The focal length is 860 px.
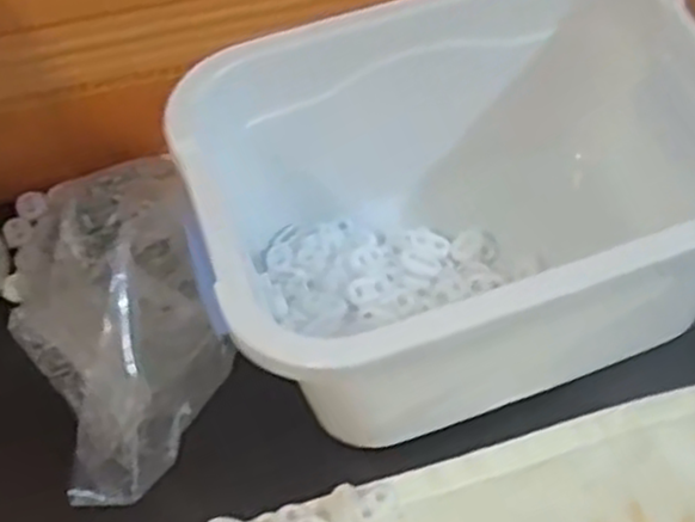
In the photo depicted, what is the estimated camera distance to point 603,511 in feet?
1.25

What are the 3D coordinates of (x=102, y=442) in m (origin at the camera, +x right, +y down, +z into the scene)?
(-0.099, 0.075, 0.365)

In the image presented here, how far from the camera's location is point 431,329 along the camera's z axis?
1.038 feet

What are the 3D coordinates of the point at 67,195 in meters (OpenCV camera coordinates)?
(-0.146, -0.033, 0.485)

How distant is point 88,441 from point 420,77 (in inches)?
10.25

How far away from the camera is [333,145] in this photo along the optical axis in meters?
0.50

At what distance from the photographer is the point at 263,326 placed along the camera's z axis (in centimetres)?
32.7

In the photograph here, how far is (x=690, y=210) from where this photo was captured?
0.41 m

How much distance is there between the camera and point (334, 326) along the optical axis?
0.40m

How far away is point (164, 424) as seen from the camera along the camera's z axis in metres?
0.40

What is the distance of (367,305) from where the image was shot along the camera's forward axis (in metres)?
0.41

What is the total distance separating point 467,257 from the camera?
1.539 feet

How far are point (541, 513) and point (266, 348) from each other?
0.518 ft

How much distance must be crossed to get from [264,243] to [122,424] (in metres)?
0.15

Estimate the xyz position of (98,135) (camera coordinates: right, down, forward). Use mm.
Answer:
(-151, -76, 564)
